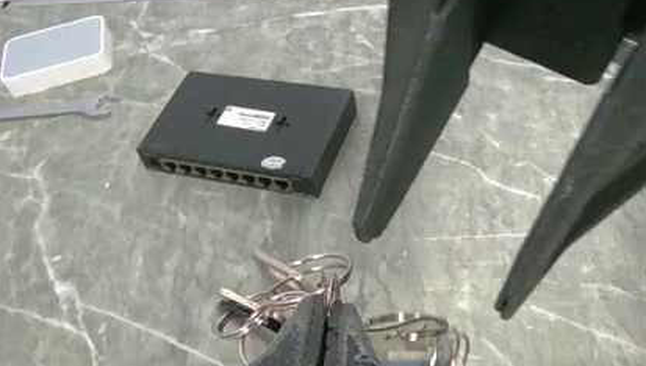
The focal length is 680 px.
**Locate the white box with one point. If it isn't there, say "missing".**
[55, 53]

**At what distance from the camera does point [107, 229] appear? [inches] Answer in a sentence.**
The distance from the camera to point [107, 229] is 22 inches.

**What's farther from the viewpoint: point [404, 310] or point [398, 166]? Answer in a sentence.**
Of point [404, 310] and point [398, 166], the camera is farther from point [404, 310].

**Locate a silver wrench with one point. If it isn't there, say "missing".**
[27, 108]

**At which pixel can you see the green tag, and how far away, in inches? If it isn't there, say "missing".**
missing

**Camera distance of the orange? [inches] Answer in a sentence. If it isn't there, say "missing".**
missing

